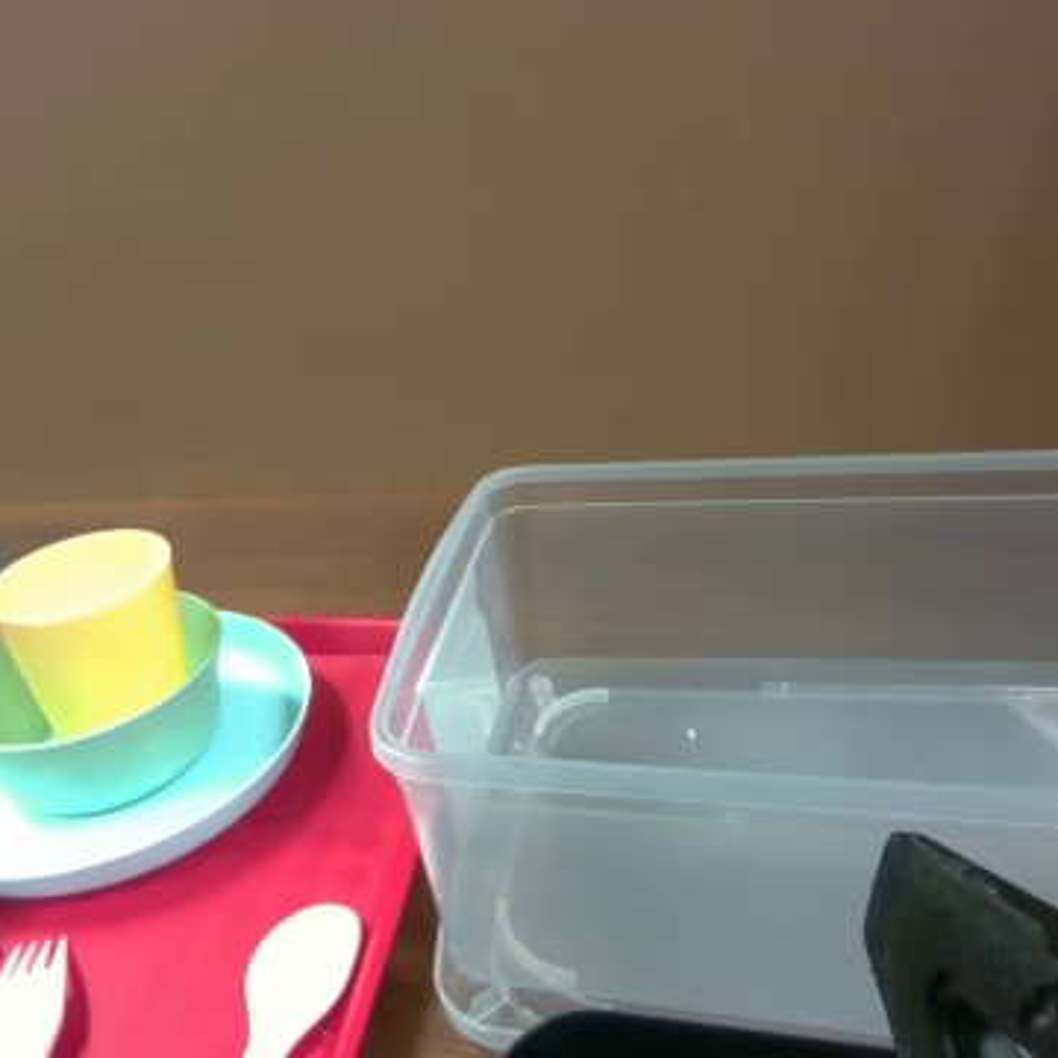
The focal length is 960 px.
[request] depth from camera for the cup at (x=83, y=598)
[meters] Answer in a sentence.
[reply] From the lens, the cup at (x=83, y=598) is about 0.378 meters away.
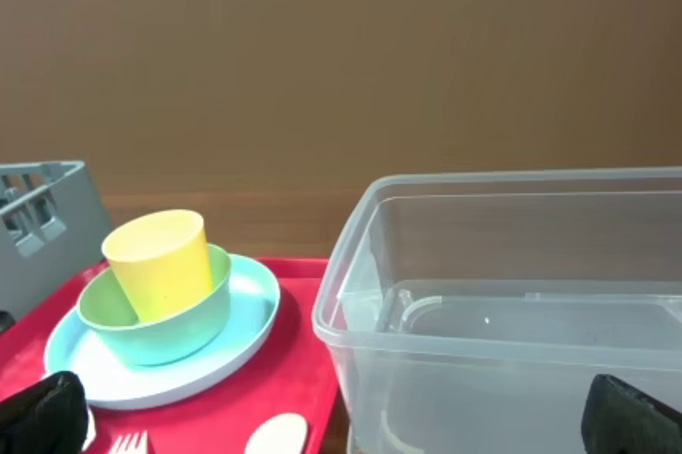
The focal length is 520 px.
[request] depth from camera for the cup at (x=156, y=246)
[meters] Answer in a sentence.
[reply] From the lens, the cup at (x=156, y=246) is about 0.375 meters away.
